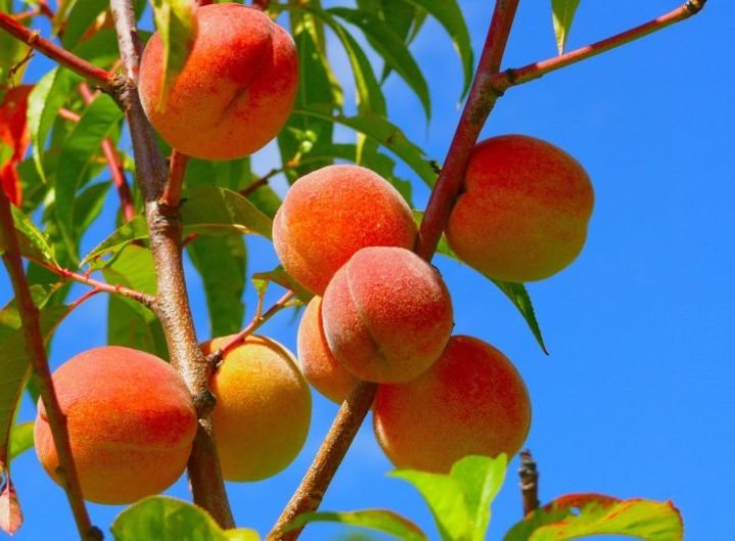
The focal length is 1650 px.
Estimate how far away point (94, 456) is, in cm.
60.3
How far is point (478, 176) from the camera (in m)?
0.589
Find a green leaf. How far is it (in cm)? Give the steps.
Pixel: (195, 220)
Edges: (83, 259), (256, 208)
Size in the image = √((256 − 83)² + (259 − 208)²) = 180 px
Physical size ≈ 7.8 cm
Distance from the camera = focal length × physical size ÷ size in the image = 1650 × 7.8 ÷ 180 = 71.5 cm
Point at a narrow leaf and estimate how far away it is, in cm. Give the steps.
Pixel: (80, 161)
Edges: (69, 253), (102, 96)
Size in the image = √((102 − 69)² + (253 − 96)²) = 160 px
Physical size ≈ 8.3 cm
Distance from the camera = focal length × physical size ÷ size in the image = 1650 × 8.3 ÷ 160 = 85.6 cm
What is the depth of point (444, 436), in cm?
58.3
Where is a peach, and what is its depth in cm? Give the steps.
Pixel: (119, 424)
Edges: (93, 350), (148, 495)
Size in the image = √((148 − 93)² + (495 − 350)²) = 155 px
Physical size ≈ 5.7 cm
Distance from the camera = focal length × physical size ÷ size in the image = 1650 × 5.7 ÷ 155 = 60.7 cm
